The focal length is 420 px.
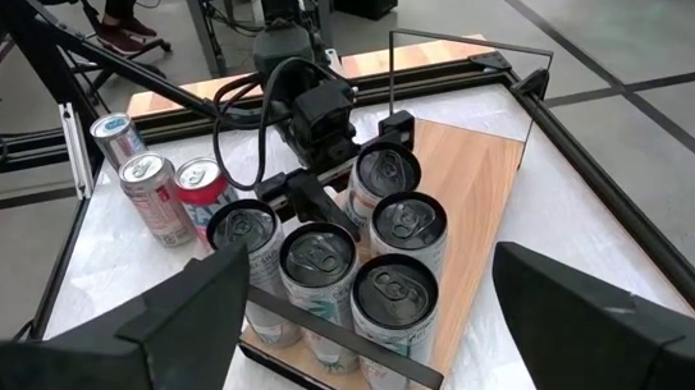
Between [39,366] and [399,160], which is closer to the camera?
[39,366]

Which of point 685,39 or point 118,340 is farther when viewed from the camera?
point 685,39

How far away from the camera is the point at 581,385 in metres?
0.074

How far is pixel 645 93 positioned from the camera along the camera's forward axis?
208.2 cm

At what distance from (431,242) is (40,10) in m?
0.642

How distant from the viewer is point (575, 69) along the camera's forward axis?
228.6 centimetres

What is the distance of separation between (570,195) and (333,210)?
35.6 centimetres

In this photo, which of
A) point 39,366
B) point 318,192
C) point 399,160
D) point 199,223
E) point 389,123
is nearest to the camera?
point 39,366

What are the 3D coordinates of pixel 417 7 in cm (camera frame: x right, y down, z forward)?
(50.8, -136.4, 301.0)

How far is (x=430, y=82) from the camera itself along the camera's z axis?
76.4cm

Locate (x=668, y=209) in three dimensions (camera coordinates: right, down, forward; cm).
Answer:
(119.4, 5.2, 156.0)

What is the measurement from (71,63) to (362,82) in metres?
0.485

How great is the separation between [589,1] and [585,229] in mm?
3039

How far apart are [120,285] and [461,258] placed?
420 millimetres

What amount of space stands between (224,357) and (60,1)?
117.13 inches

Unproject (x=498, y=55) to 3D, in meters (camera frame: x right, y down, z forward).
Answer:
(0.285, -0.264, 0.789)

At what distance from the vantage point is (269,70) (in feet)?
1.340

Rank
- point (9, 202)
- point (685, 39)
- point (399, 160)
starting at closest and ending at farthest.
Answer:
1. point (399, 160)
2. point (9, 202)
3. point (685, 39)

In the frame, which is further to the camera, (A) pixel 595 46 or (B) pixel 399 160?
(A) pixel 595 46

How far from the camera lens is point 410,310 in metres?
0.255

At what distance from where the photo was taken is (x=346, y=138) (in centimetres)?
42.6

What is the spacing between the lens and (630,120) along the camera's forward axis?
6.367 ft

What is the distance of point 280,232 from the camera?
12.20 inches
